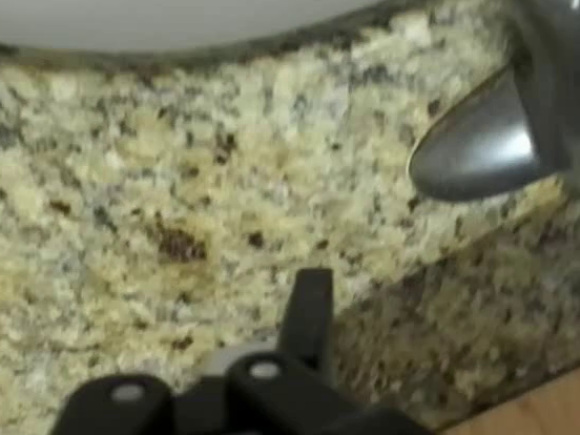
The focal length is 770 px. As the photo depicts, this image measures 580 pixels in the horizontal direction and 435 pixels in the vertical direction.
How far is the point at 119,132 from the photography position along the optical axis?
11.05 inches

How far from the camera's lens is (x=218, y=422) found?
11.5 centimetres

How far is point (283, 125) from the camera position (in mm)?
279

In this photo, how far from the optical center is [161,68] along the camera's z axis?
27.0cm

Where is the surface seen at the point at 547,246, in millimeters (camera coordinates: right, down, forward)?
(102, 12, 295)

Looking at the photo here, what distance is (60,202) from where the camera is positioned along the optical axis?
301 mm

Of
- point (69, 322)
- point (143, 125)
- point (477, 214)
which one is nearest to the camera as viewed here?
point (143, 125)

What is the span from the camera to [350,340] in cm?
33.6

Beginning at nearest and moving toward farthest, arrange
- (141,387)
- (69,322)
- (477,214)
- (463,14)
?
(141,387) < (463,14) < (477,214) < (69,322)

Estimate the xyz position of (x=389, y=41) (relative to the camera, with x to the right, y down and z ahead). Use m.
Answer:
(0.033, -0.059, 0.256)

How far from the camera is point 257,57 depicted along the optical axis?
0.871 ft

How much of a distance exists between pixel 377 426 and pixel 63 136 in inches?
8.38

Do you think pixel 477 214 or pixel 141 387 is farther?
pixel 477 214

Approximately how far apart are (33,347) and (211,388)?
256mm

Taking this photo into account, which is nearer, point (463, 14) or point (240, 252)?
point (463, 14)

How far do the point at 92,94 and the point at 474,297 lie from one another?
0.162 metres

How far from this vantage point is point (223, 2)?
0.872 feet

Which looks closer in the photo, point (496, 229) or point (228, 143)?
point (228, 143)

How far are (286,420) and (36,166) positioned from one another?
0.210 meters

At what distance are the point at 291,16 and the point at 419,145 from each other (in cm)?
6.6

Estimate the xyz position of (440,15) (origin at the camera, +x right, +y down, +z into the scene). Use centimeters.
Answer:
(5.0, -6.7, 25.0)

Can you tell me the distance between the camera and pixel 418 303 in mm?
322

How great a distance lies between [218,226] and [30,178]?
6.9 cm
